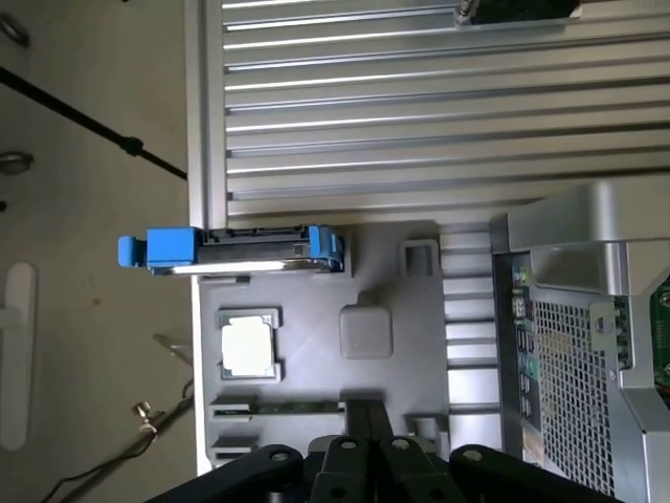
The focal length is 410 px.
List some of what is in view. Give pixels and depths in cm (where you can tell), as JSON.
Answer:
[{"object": "black cable", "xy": [94, 126]}, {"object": "pale beige floor", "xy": [73, 210], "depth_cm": 128.0}]

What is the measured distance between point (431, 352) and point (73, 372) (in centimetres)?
129.1

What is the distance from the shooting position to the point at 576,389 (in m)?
0.25

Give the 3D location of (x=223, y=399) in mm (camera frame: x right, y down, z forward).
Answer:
(-97, 125, 358)

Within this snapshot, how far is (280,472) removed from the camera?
9.5 cm

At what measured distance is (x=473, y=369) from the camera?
35.9cm

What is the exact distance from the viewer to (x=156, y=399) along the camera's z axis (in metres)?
1.23

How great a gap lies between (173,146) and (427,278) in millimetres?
1124

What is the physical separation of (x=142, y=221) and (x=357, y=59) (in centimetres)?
107.4

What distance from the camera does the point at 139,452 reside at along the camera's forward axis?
1.689 ft

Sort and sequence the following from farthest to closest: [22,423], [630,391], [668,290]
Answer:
1. [22,423]
2. [668,290]
3. [630,391]

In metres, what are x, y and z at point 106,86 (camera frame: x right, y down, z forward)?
(-0.720, -0.536, 1.287)

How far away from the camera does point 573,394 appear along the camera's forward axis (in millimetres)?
249

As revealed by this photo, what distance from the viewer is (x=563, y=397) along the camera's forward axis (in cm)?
26.5

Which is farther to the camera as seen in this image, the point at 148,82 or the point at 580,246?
the point at 148,82

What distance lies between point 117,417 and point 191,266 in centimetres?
126.8

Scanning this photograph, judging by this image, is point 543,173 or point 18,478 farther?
point 18,478

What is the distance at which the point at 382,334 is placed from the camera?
22.3 centimetres
